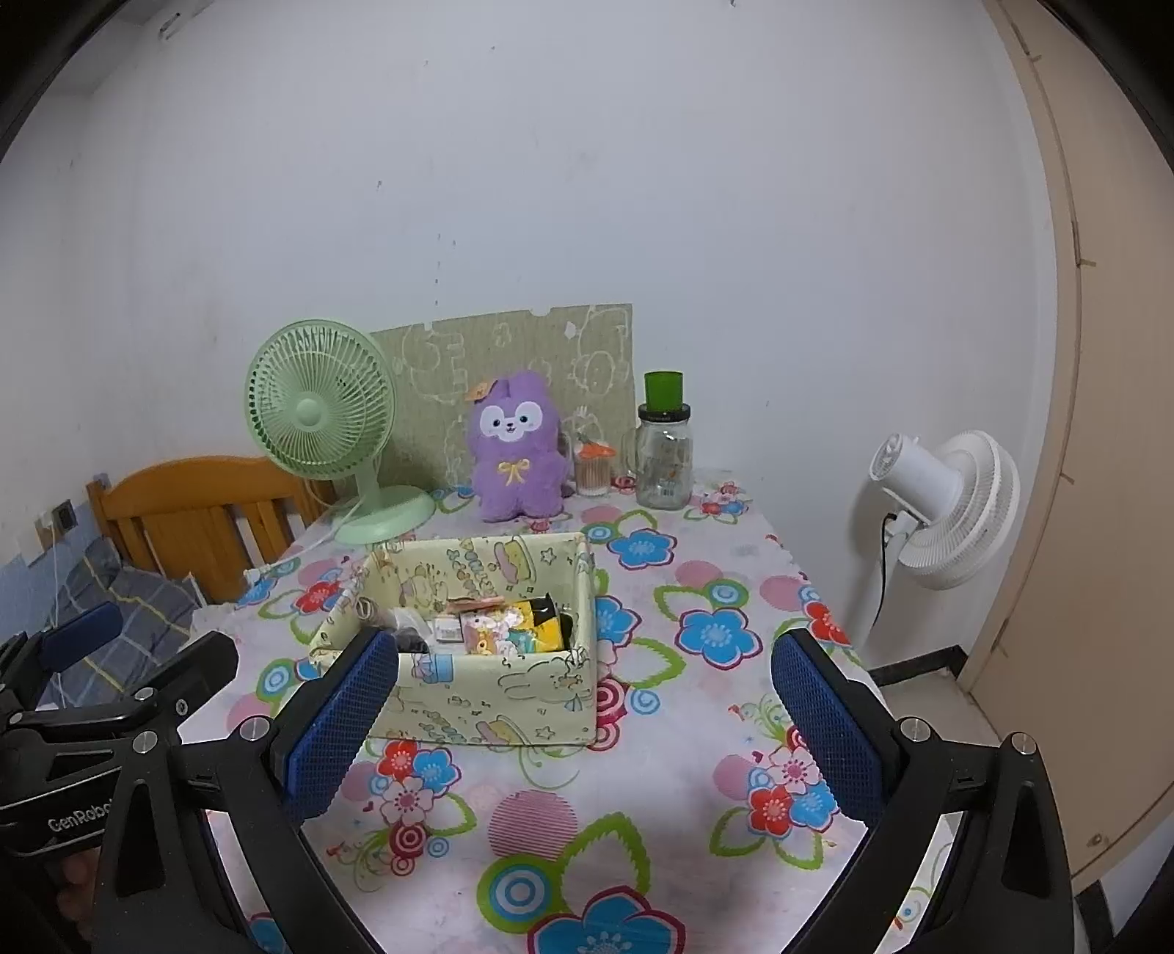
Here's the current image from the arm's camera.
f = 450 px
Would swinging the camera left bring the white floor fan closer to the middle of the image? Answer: No
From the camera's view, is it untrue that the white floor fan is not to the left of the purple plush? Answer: No
